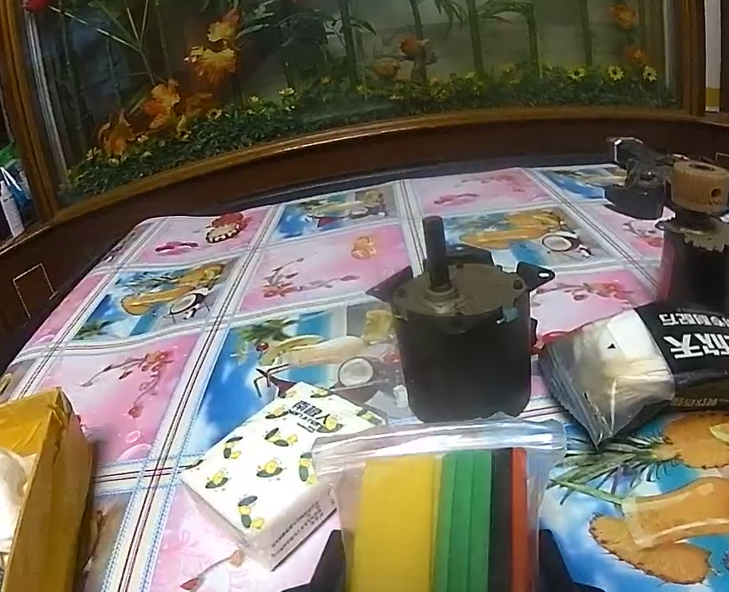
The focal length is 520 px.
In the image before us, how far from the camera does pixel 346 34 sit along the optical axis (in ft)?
3.997

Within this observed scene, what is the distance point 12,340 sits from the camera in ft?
1.382

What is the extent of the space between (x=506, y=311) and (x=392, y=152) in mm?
1120

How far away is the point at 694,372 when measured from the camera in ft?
0.563

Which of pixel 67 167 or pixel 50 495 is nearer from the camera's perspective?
pixel 50 495

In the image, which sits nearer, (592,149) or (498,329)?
(498,329)

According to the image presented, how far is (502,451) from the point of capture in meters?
0.119

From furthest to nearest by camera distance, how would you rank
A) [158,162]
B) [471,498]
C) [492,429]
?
[158,162]
[492,429]
[471,498]

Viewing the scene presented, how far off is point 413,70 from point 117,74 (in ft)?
2.597

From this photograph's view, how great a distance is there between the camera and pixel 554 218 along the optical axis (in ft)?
1.449

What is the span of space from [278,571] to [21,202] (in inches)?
60.97

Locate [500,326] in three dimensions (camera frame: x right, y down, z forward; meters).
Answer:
(0.052, 0.011, 0.195)

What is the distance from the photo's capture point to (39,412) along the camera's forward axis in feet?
0.764

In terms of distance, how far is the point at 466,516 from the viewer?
104mm

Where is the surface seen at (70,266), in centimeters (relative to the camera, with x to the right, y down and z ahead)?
(-85.5, -12.6, 133.3)

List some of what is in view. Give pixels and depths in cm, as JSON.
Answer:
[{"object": "dark motor", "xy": [462, 345], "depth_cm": 19.6}, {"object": "black snack packet", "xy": [678, 366], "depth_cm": 17.5}, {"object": "yellow box", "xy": [29, 514], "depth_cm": 16.1}, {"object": "lemon-print tissue pack", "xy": [273, 484], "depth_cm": 17.6}]

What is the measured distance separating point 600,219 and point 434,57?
99.1cm

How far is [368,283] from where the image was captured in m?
0.372
